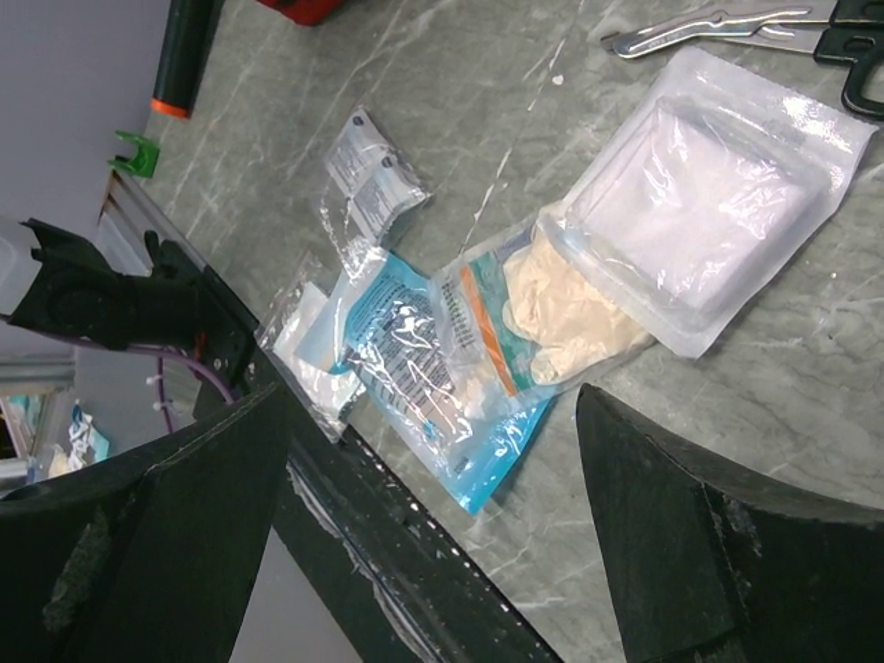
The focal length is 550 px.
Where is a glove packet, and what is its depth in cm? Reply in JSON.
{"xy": [553, 311], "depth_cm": 27.8}
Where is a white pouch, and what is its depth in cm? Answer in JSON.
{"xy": [712, 207], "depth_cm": 21.9}
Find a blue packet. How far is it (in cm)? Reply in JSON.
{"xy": [428, 373], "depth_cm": 32.0}
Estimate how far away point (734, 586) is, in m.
0.066
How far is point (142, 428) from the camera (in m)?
0.586
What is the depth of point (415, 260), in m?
0.351
